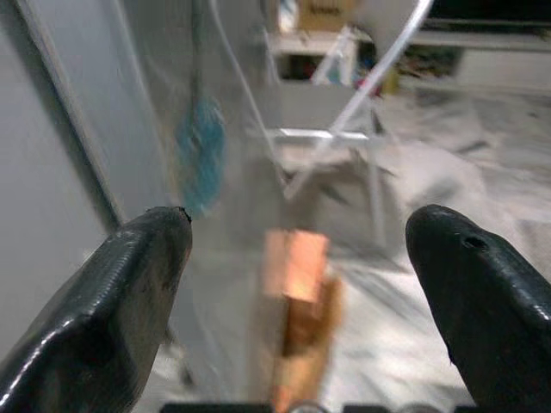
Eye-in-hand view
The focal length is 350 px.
Q1. Guess how far point column 374, row 28 is from the lens. (Unit: inches) Just the number.
A1. 33.7

Q2. Guess how far point column 70, row 185 is from the lens. (Unit: inches) Just the number.
A2. 6.5

Q3. Guess how far point column 349, row 382 is from the lens. (Unit: inches) Just the number.
A3. 30.9

